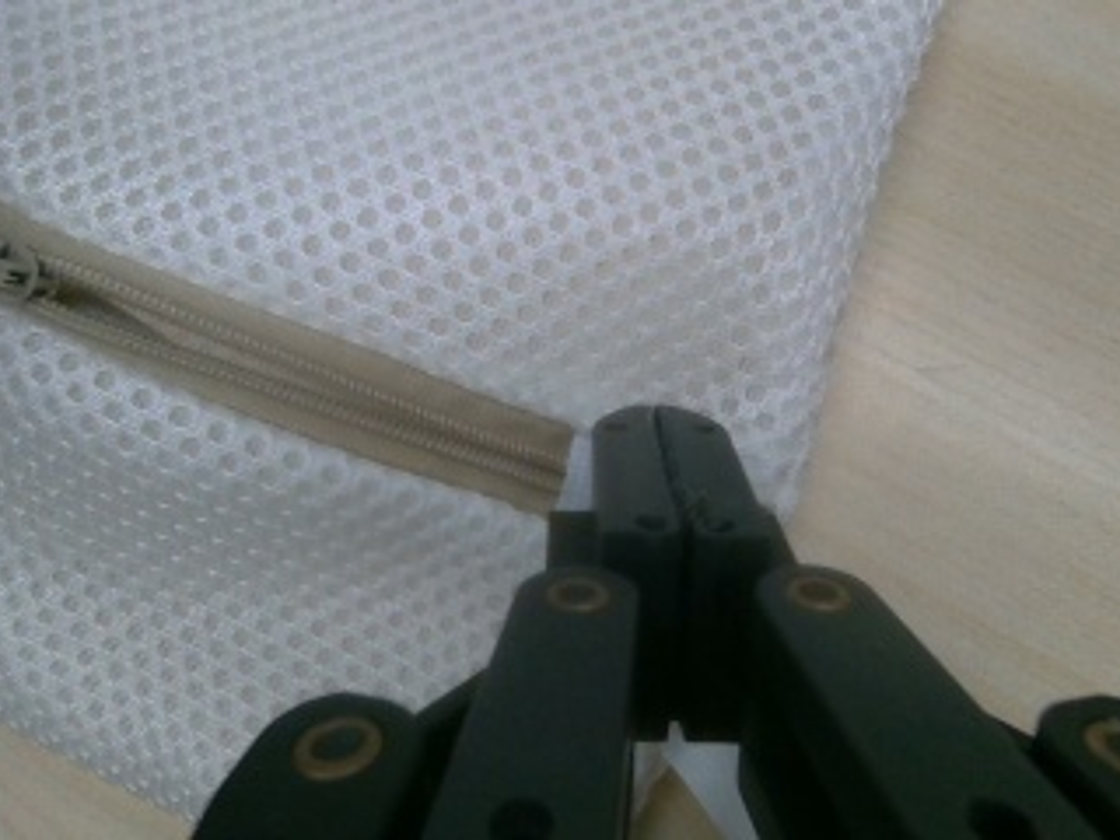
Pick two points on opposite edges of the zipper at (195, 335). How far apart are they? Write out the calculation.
Real size ≈ 1.3 cm
Edge pixels: (175, 384), (213, 293)
Size in pixels = sqrt((213 - 175)^2 + (384 - 293)^2) = 99 px
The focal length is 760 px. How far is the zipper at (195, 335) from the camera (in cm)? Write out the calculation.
Depth = focal length * real size / size in pixels = 760 * 1.3 / 99 = 10.0 cm
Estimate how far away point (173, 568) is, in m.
0.098
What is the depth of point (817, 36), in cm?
11.8
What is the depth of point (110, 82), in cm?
12.6
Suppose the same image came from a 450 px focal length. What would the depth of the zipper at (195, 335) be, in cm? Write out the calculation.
Depth = focal length * real size / size in pixels = 450 * 1.3 / 99 = 5.9 cm
